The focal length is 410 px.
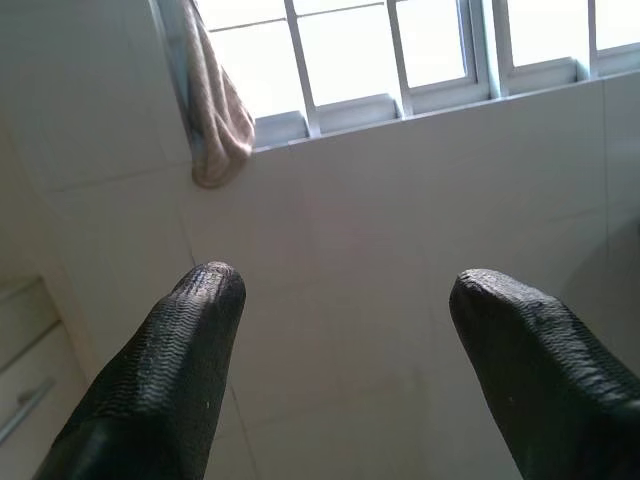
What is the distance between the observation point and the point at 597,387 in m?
0.058

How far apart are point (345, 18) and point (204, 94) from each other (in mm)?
291

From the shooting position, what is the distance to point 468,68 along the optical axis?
0.759 m

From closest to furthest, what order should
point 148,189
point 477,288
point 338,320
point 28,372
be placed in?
point 477,288 → point 28,372 → point 148,189 → point 338,320

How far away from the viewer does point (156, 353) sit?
0.062m

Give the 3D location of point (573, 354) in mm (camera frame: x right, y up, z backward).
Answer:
(39, -18, -63)

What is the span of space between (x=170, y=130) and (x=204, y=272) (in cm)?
56.6

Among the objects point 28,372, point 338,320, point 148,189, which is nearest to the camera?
point 28,372

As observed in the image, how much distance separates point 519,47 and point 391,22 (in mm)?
262

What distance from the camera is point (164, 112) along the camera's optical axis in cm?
58.7

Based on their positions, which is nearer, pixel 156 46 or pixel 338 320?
pixel 156 46

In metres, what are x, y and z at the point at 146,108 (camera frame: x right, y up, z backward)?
(-0.254, 0.191, -0.582)

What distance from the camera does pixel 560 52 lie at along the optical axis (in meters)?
0.774

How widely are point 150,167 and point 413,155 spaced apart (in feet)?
1.350

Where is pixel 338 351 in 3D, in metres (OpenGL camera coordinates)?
(0.027, -0.198, -0.731)

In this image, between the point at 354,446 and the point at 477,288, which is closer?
the point at 477,288

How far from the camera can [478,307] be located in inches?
3.46

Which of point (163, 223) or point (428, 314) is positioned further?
point (428, 314)

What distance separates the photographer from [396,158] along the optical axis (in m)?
0.667

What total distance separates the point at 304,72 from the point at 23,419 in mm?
608

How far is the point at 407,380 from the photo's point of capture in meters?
0.771

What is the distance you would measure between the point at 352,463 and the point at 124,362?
85.0 centimetres

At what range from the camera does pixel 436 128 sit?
67.0 centimetres
